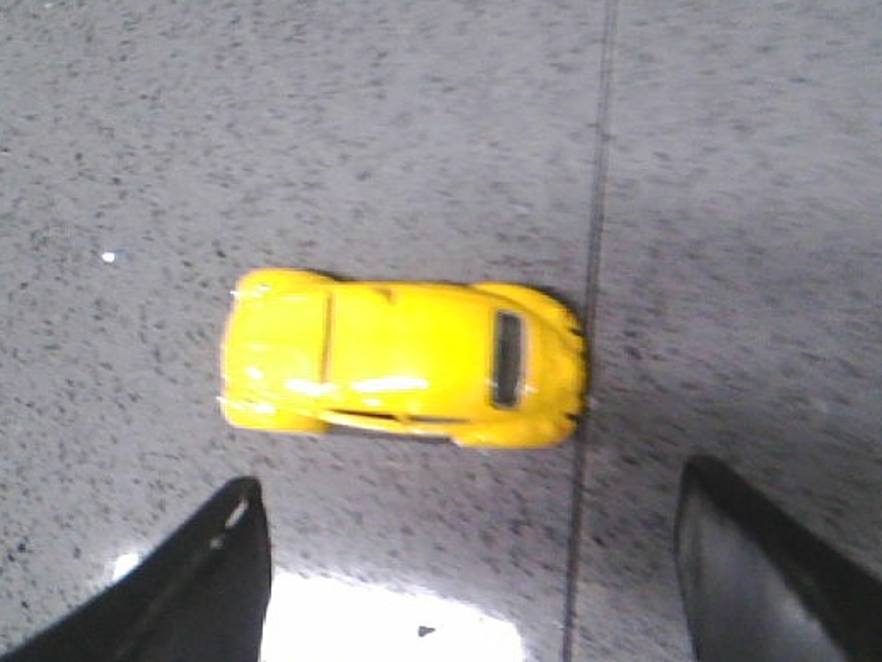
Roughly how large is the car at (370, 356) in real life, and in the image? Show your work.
True size ≈ 10.5 cm
Edge pixels: (222, 347), (584, 370)
Size in pixels = √((584 - 222)² + (370 - 347)²) = 363 px
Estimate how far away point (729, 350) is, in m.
0.25
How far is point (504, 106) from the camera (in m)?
0.27
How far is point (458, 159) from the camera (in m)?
0.27
